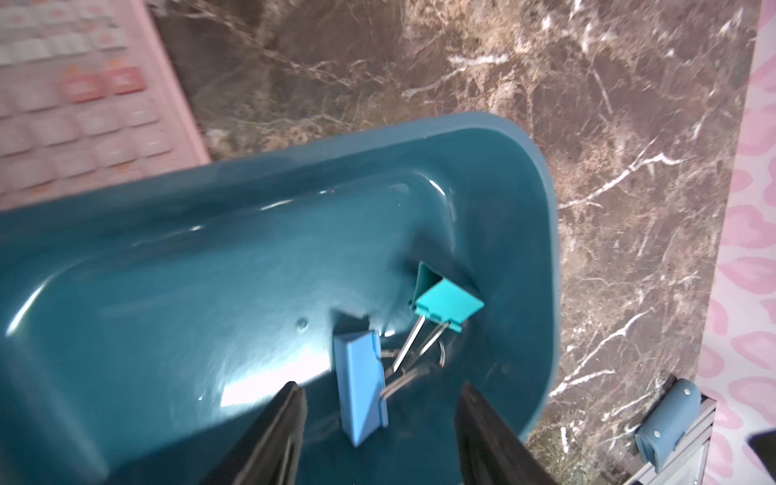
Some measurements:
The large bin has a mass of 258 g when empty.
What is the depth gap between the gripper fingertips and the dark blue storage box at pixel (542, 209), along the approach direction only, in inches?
About 2.0 inches along the axis.
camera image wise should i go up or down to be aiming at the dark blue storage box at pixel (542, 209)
Go up to aim at the dark blue storage box at pixel (542, 209).
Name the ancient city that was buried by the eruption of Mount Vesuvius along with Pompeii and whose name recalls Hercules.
Herculaneum
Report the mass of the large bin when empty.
The large bin has a mass of 258 g when empty.
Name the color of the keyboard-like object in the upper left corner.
Pale pink, with a couple of redder keys
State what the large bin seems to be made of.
Smooth, glossy plastic
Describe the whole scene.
A deep teal bin with rounded corners sits on a brown marbled surface, holding a few small items, including two binder clips. A keyboard-like object lies at the upper left, and a patterned sheet runs along the right edge. Dark gripper fingers reach in from the bottom of the view.
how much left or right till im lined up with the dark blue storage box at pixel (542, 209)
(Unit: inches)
Roughly 2.8 inches right.
